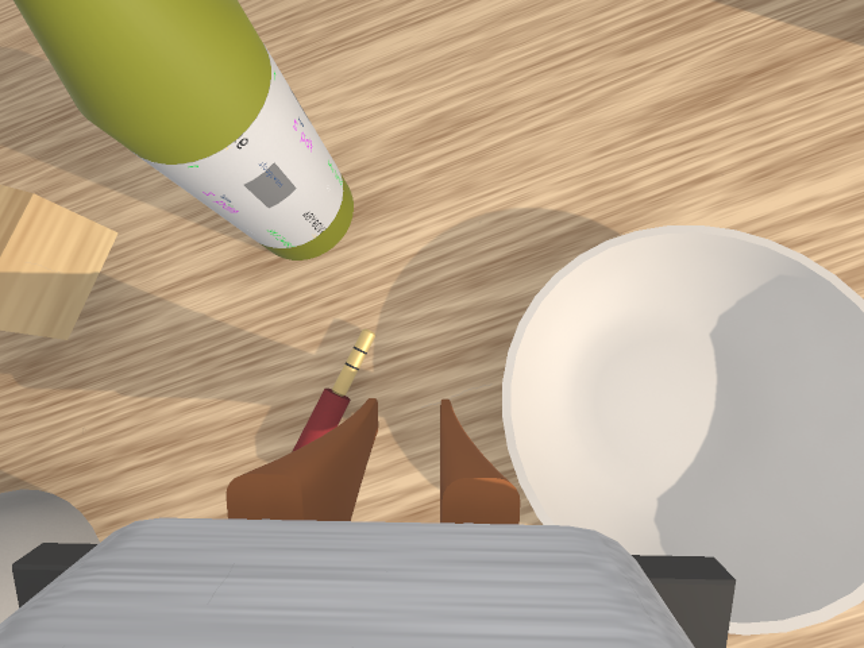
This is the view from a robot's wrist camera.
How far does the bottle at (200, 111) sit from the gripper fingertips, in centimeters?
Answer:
11.8 cm
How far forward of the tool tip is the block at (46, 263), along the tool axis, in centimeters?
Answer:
2.4 cm
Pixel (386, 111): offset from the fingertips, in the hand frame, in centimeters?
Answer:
left: 1.5 cm / up: 13.8 cm / forward: 6.1 cm
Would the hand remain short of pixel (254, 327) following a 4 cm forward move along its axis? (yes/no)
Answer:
no
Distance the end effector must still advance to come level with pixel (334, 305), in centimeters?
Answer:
2.7 cm
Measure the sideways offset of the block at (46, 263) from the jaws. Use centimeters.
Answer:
left: 16.6 cm
